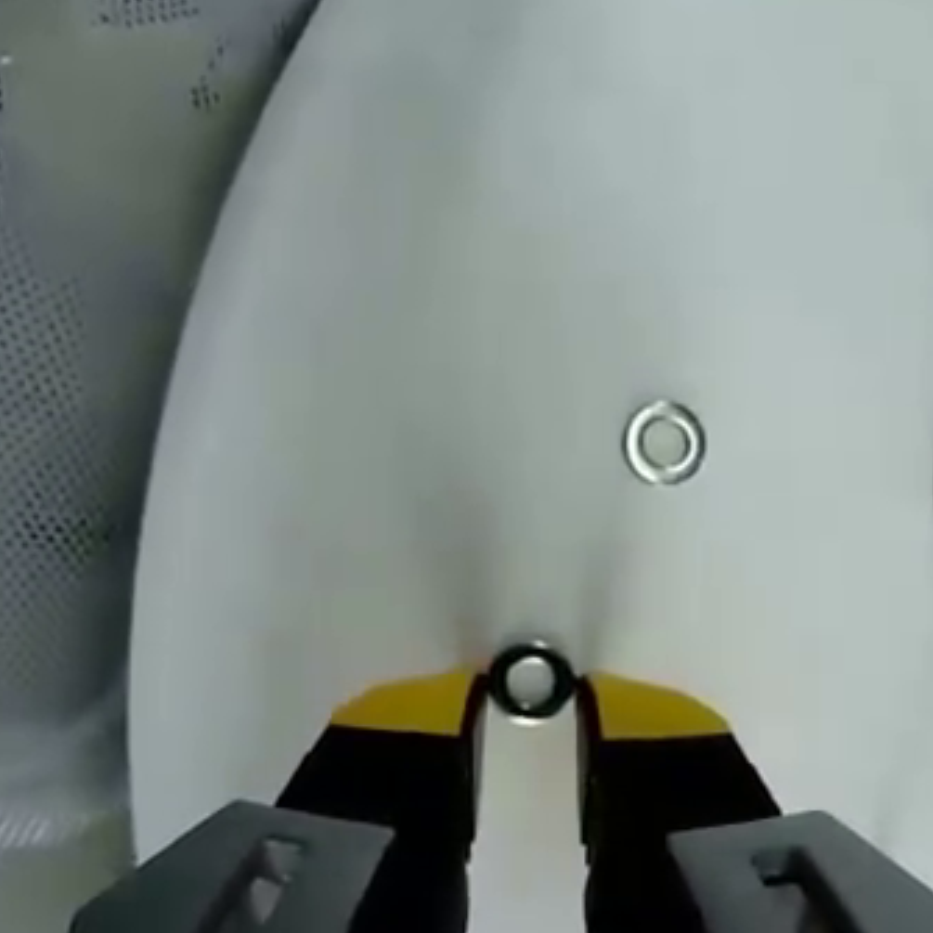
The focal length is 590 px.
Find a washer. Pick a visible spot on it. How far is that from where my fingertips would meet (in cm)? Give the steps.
Where the fingertips would meet: at (527, 690), depth: about 12.5 cm
Washer: at (664, 438), depth: about 13.2 cm
Forward = object depth - fingertip depth = 13.2 - 12.5 = 0.7 cm
Right of the fingertips: about 3.1 cm
Down from the fingertips: about -5.8 cm
Distance = sqrt(forward^2 + right^2 + down^2) = sqrt(0.7^2 + 3.1^2 + (-5.8)^2) = 6.6 cm
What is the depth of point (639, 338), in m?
0.136
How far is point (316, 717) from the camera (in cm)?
12.1
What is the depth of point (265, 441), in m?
0.133
